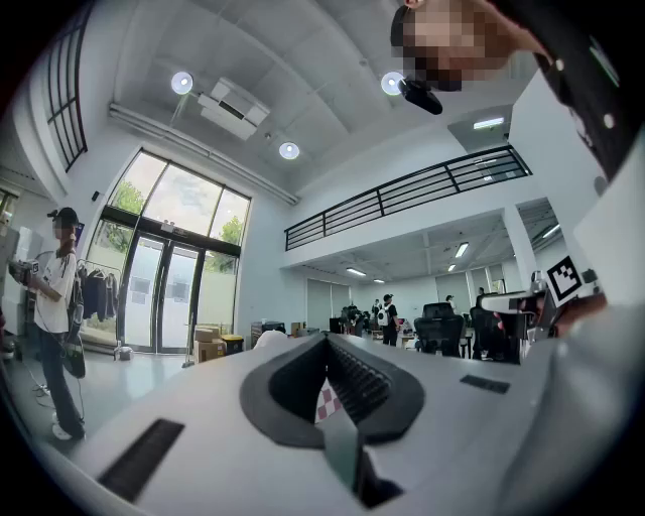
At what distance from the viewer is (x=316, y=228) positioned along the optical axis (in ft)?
13.46

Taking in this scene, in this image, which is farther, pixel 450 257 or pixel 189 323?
pixel 450 257

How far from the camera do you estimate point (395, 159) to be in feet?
10.05

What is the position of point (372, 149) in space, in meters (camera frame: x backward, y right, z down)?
(-3.420, 1.327, -2.922)

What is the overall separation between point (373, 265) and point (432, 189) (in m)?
3.11

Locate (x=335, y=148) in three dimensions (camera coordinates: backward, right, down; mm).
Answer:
(-4222, 404, -3546)

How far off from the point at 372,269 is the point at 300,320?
123.05 inches

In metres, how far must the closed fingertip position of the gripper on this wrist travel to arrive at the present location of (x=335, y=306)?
6.70

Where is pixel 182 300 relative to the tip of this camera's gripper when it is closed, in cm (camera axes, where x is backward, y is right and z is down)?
(-244.7, -304.7, 85.6)

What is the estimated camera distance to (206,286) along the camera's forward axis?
3034 millimetres

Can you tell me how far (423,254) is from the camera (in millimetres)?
3970

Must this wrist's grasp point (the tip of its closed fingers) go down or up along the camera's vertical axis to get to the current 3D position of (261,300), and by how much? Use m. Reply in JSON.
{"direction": "down", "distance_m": 1.071}

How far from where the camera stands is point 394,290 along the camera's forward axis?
7.09 metres

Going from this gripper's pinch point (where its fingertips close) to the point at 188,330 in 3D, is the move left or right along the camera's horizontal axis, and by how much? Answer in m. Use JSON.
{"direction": "left", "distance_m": 2.938}

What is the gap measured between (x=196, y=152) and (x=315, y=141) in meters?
3.42

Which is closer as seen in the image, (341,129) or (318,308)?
(341,129)

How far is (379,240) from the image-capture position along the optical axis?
277.7 centimetres

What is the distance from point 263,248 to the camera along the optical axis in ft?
13.87

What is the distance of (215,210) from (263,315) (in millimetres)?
3143

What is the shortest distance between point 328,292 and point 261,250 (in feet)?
10.96

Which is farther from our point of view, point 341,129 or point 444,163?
point 341,129

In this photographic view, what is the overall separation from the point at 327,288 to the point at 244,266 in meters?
3.59

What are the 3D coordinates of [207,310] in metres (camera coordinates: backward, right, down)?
(-2.922, -2.669, 1.200)

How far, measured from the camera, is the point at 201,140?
9.234 feet

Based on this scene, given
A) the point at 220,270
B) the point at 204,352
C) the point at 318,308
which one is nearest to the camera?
the point at 204,352

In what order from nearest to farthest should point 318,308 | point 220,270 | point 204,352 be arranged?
point 204,352
point 220,270
point 318,308

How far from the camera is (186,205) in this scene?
9.538ft
